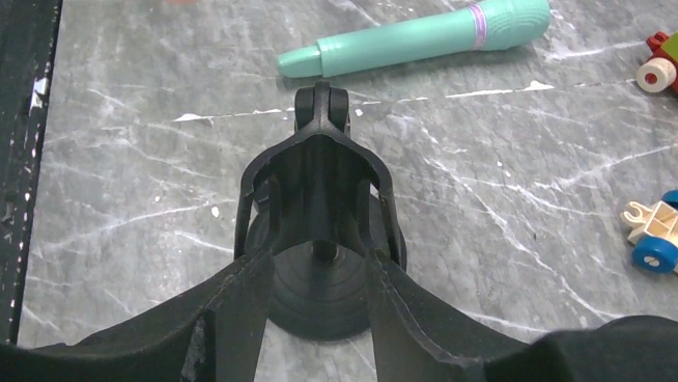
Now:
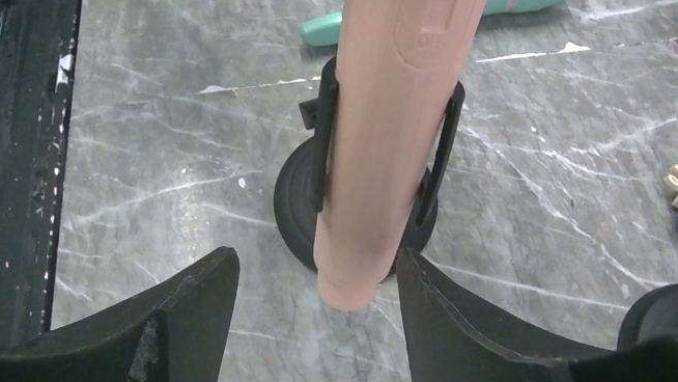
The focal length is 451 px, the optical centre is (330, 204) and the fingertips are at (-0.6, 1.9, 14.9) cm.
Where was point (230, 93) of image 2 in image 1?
[206, 122]
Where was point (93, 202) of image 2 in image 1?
[64, 229]
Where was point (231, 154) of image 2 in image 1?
[205, 182]
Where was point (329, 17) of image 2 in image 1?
[305, 50]
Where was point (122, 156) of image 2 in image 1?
[96, 182]
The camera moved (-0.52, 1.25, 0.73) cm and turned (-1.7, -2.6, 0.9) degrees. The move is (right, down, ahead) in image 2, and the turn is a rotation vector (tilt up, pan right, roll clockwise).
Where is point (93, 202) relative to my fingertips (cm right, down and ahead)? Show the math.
Match in image 1: (64, 229)
Lens distortion: small
Without the rotation = (64, 229) rotated by (1.7, 2.6, -0.9) degrees = (92, 219)
Parallax in y = 219 - 202 = 17 px
Pixels from centre = 219 - 204 = 15 px
Depth = (focal length × move down - pixels from centre × move ahead) / parallax = (451 × 1.25 - 15 × 0.73) / 17 = (563.75 - 10.95) / 17 = 552.8 / 17 = 32.5 cm
Right of the camera = (x - centre x) × depth / focal length = (93 - 330) × 32.5 / 451 = -17.1 cm
Down from the camera = (y - centre y) × depth / focal length = (202 - 204) × 32.5 / 451 = -0.1 cm
From the fingertips = (right, down, depth) - fingertips = (-17.1, -0.1, 32.5) - (-0.6, 1.9, 14.9) = (-16.5, -2.0, 17.6) cm
Between the fingers? no
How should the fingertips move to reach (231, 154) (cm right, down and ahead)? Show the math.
Match in image 1: (205, 182)
Lens distortion: small
Without the rotation = (205, 182) rotated by (1.7, 2.6, -0.9) degrees = (226, 171)
Parallax in y = 171 - 154 = 17 px
Pixels from centre = 171 - 204 = -33 px
Depth = (focal length × move down - pixels from centre × move ahead) / parallax = (451 × 1.25 - (-33) × 0.73) / 17 = (563.75 - (-24.09)) / 17 = 587.84 / 17 = 34.6 cm
Right of the camera = (x - centre x) × depth / focal length = (231 - 330) × 34.6 / 451 = -7.6 cm
Down from the camera = (y - centre y) × depth / focal length = (154 - 204) × 34.6 / 451 = -3.8 cm
From the fingertips = (right, down, depth) - fingertips = (-7.6, -3.8, 34.6) - (-0.6, 1.9, 14.9) = (-7.0, -5.7, 19.7) cm
Between the fingers? no
